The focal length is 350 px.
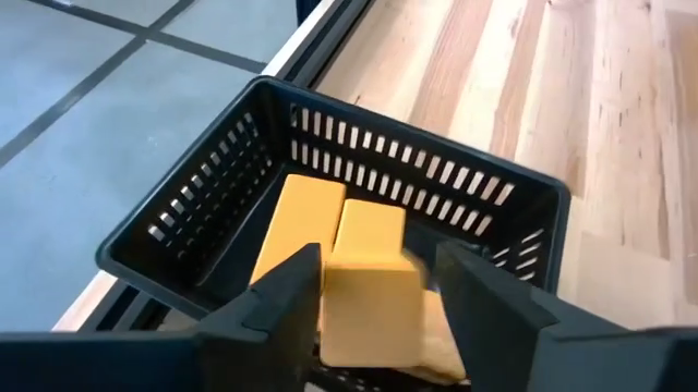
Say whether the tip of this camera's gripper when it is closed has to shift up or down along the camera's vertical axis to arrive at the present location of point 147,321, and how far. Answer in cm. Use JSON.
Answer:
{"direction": "down", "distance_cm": 3.6}

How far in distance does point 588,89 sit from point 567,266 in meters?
0.15

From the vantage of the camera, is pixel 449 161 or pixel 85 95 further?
pixel 85 95

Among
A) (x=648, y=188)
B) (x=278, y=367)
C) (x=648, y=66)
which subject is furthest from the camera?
(x=648, y=66)

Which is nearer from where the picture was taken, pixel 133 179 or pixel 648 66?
pixel 648 66

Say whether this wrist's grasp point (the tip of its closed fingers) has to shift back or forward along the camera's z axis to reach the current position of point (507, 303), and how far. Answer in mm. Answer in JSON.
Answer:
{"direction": "back", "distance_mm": 42}

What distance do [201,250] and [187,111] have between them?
4.935 feet

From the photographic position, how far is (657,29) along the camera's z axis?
0.30 metres

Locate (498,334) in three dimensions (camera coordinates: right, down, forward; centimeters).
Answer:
(3.0, 2.7, 7.1)

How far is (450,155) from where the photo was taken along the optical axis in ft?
0.56

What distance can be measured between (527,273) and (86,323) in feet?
0.62

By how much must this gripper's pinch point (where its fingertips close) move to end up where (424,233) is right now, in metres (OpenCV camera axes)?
(0.030, 0.000, 0.084)

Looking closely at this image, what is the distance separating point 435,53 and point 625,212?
0.17 metres

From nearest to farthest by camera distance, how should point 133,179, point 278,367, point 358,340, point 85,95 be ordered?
point 278,367, point 358,340, point 133,179, point 85,95

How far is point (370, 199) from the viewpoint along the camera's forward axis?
0.676 feet

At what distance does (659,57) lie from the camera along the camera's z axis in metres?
0.28

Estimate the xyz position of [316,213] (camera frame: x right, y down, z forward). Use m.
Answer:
(-0.015, 0.007, 0.158)

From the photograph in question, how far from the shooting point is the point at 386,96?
248 mm

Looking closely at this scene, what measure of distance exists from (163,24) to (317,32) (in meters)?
1.99

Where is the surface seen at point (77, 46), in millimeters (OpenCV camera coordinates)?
(-1336, -749, 1707)

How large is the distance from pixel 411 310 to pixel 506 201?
81 millimetres

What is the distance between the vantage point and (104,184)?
127.0 cm

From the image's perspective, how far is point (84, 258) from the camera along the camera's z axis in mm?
1113

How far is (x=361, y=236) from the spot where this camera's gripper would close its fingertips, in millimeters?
41

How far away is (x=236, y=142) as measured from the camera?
17.6 cm

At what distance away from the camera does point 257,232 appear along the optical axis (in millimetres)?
188

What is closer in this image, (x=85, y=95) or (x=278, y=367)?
(x=278, y=367)
